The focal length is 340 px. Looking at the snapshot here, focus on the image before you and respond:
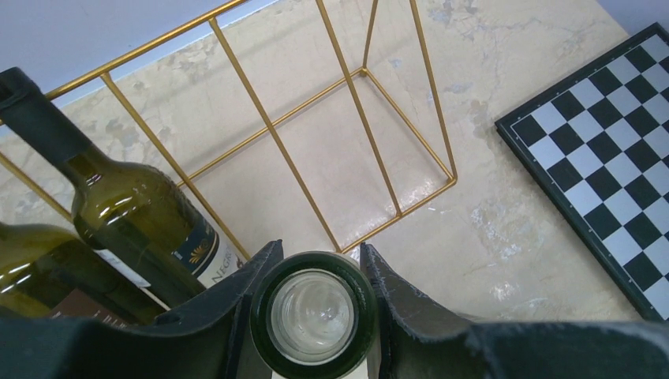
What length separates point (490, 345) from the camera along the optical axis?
3.3cm

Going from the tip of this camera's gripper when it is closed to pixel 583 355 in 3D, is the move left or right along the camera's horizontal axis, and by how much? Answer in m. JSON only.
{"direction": "right", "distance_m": 0.031}

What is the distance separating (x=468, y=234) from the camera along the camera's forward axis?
1.396 ft

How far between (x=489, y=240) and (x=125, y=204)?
0.39m

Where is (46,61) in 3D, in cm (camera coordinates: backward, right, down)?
(-42.3, -37.1, -16.6)

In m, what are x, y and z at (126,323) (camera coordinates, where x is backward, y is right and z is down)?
(-0.273, -0.174, 0.106)

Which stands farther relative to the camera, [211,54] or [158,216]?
[211,54]

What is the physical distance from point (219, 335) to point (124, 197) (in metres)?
0.22

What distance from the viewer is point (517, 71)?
1.599ft

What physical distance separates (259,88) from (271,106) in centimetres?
3.2

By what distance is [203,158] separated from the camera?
0.44m

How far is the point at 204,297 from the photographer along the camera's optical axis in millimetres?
87

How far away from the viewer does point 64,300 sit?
24.0 centimetres

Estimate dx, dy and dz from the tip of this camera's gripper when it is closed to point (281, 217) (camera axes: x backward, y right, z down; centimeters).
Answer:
(-27.3, -6.5, 0.7)

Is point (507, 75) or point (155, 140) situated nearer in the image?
point (155, 140)

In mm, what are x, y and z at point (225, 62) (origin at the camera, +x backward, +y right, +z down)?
(-471, -160, -181)

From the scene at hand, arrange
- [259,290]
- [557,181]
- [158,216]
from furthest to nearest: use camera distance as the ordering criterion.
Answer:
[557,181], [158,216], [259,290]

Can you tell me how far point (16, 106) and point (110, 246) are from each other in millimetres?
102

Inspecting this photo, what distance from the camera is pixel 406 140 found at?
0.45 metres

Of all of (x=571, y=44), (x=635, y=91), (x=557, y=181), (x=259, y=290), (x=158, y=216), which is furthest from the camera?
(x=571, y=44)

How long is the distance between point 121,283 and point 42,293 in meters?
0.05

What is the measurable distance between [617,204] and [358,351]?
47.4cm

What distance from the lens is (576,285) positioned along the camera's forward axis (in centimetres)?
41.5

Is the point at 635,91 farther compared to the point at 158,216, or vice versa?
the point at 635,91

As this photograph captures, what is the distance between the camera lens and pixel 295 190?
0.43 m

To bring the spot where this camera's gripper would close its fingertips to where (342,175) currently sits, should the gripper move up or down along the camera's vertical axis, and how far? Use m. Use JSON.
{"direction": "up", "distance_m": 0.046}

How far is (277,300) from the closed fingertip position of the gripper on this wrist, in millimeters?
50
